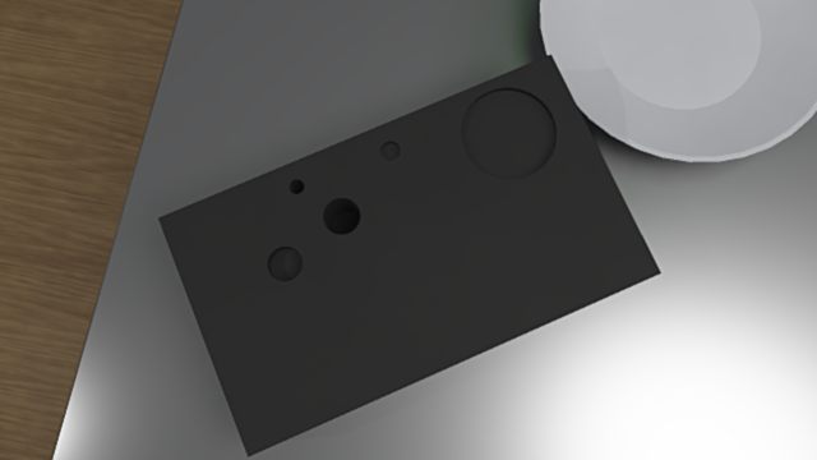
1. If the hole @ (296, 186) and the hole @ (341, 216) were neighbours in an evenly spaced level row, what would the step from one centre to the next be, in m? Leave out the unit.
0.027
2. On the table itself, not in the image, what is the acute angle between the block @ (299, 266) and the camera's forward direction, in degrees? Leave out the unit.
69
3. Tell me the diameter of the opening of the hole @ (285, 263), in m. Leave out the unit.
0.017
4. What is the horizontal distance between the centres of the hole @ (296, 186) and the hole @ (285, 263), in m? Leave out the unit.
0.038
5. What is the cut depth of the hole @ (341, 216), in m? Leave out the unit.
0.034
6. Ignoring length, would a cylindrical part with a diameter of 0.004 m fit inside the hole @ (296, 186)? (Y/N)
Y
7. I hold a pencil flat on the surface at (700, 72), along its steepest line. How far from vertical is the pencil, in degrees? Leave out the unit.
90
